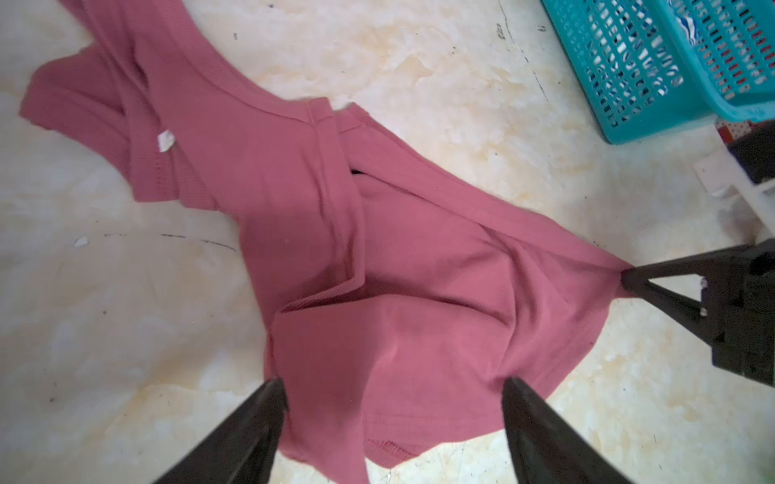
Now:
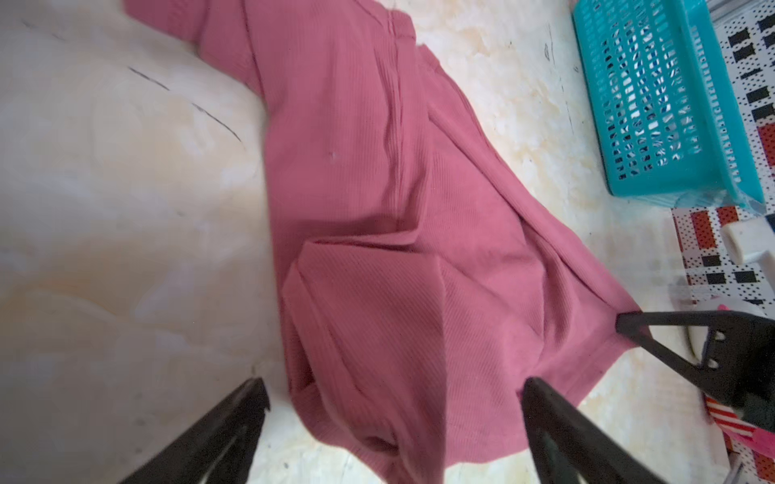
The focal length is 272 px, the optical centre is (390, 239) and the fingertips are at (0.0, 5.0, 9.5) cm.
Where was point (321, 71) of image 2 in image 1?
[258, 186]
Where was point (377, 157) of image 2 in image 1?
[317, 228]
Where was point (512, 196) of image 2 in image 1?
[457, 209]
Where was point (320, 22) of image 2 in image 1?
[247, 155]
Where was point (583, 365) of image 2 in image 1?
[573, 338]
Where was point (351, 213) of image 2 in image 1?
[311, 275]
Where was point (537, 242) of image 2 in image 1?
[498, 236]
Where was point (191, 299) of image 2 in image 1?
[230, 368]
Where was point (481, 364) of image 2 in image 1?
[441, 364]
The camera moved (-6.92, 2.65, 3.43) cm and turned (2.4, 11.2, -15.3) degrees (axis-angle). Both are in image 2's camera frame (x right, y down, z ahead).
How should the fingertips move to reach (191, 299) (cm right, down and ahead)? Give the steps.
In image 1: (230, 368)
Lens distortion: small
Without the rotation = (230, 368) rotated by (-2.4, -11.2, 15.3) degrees = (106, 341)
Disparity in x = 106 - 191 = -85 px
Pixels from centre = 106 - 390 = -284 px
Depth = (focal length · move right - pixels from centre · move ahead) / disparity = (272 · (-6.92) - (-284) · 3.43) / (-85) = (-1882.24 - (-974.12)) / (-85) = -908.12 / (-85) = 10.7 cm
Right of the camera ≈ -7.9 cm
Down from the camera ≈ 2.2 cm
Offset = (right, down, depth) - fingertips = (-7.9, 2.2, 10.7) - (0.0, 5.0, 9.5) = (-7.9, -2.8, 1.2) cm
Between the fingers? no
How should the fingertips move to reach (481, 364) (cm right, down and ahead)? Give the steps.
In image 1: (441, 364)
Lens distortion: small
Without the rotation = (441, 364) rotated by (-2.4, -11.2, 15.3) degrees = (352, 379)
Disparity in x = 352 - 481 = -129 px
Pixels from centre = 352 - 390 = -38 px
Depth = (focal length · move right - pixels from centre · move ahead) / disparity = (272 · (-6.92) - (-38) · 3.43) / (-129) = (-1882.24 - (-130.34)) / (-129) = -1751.9 / (-129) = 13.6 cm
Right of the camera ≈ 4.6 cm
Down from the camera ≈ 5.8 cm
Offset = (right, down, depth) - fingertips = (4.6, 5.8, 13.6) - (0.0, 5.0, 9.5) = (4.6, 0.8, 4.1) cm
Between the fingers? no
